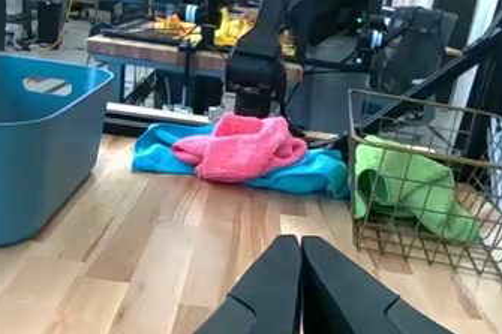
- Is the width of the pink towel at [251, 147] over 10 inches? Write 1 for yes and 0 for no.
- 0
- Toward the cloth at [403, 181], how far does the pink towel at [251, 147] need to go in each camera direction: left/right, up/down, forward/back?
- right by 6.9 inches, down by 1.7 inches, back by 2.7 inches
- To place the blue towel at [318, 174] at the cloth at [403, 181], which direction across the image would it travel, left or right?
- right
